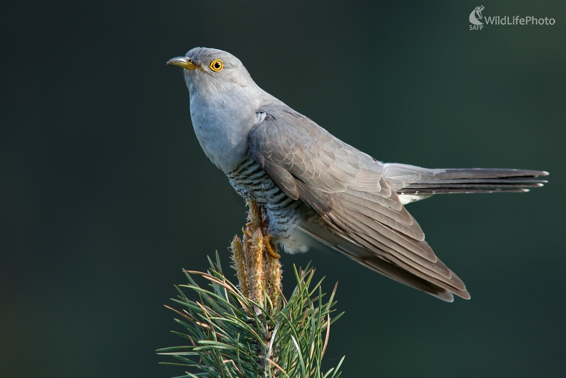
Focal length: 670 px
Operator: what depth is the grey cuckoo bird located at 326,178 at
(A) 0.248 m
(B) 0.364 m
(C) 0.169 m
(D) 0.533 m
Robot: (D)
Operator: Do you know how wide the grey cuckoo bird located at 326,178 is?
(A) 0.097 m
(B) 0.022 m
(C) 0.046 m
Robot: (A)
Operator: What's the real length of the grey cuckoo bird located at 326,178, longest dimension?
(A) 1.263 m
(B) 2.579 m
(C) 0.303 m
(D) 0.619 m
Robot: (C)
